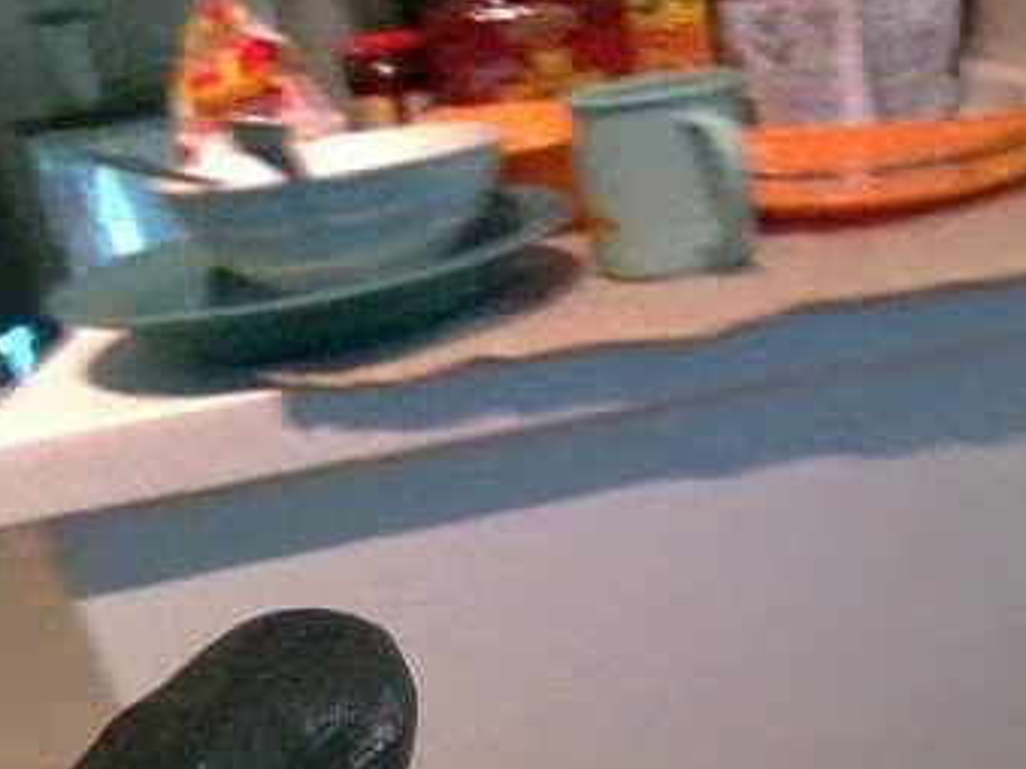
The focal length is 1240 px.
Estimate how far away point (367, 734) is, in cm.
9.0
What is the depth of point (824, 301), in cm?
50.7
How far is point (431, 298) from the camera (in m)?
0.530
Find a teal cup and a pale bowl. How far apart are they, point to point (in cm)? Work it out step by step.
Teal cup: at (661, 174), depth: about 54.6 cm
Pale bowl: at (343, 192), depth: about 51.1 cm
Offset across the image: about 13.2 cm
Depth offset = 54.6 - 51.1 = 3.5 cm
Distance = sqrt(offset across the image^2 + depth offset^2) = sqrt(13.2^2 + 3.5^2) = 13.7 cm
